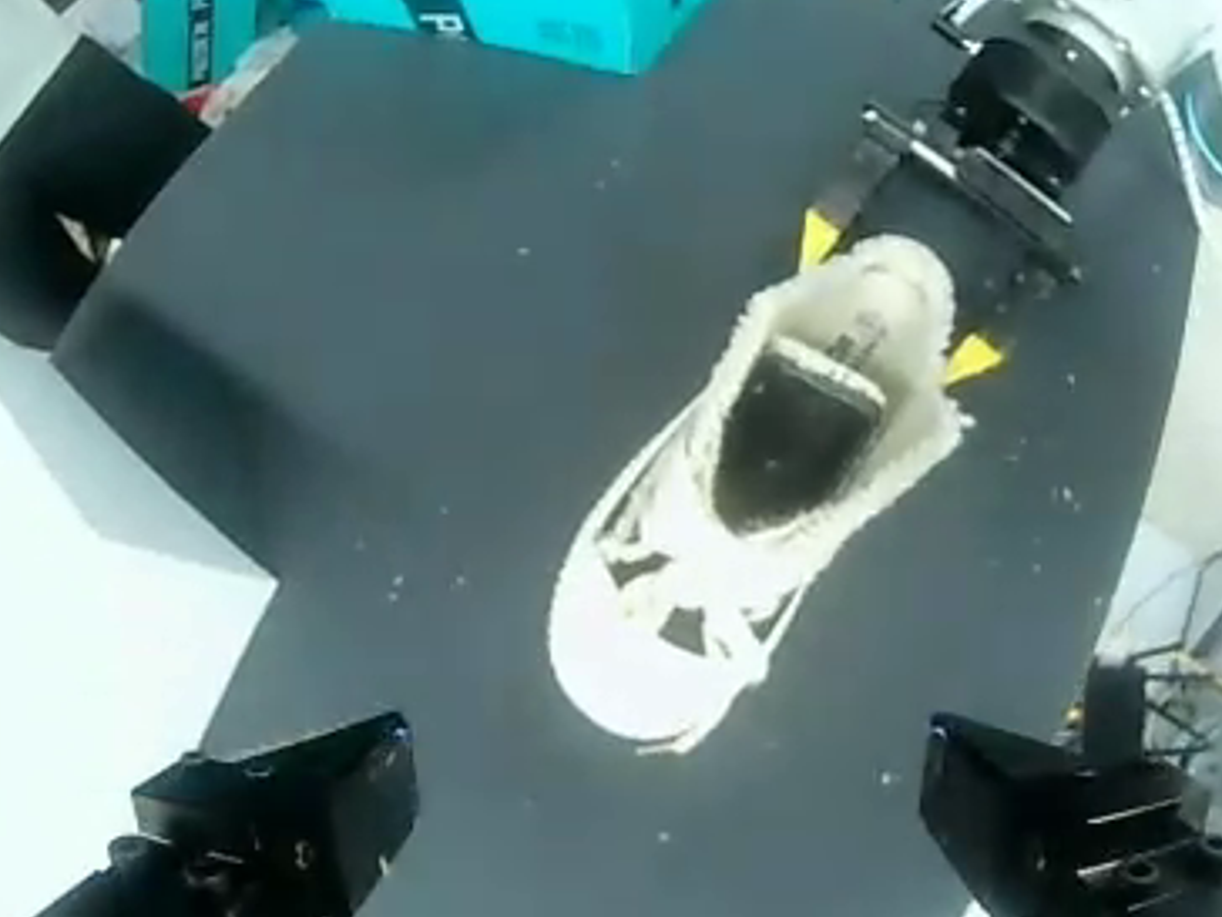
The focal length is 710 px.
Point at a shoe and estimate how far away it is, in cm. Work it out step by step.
Position in the image: (820, 418)
Edges: (678, 416), (838, 549)
Size in pixels = sqrt((838 - 678)**2 + (549 - 416)**2) = 208 px
Physical size ~ 7.6 cm
Distance from the camera = focal length * physical size / size in pixels = 710 * 7.6 / 208 = 25.9 cm
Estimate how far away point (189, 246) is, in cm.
38.2
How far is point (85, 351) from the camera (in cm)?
36.5
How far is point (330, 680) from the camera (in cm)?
31.6
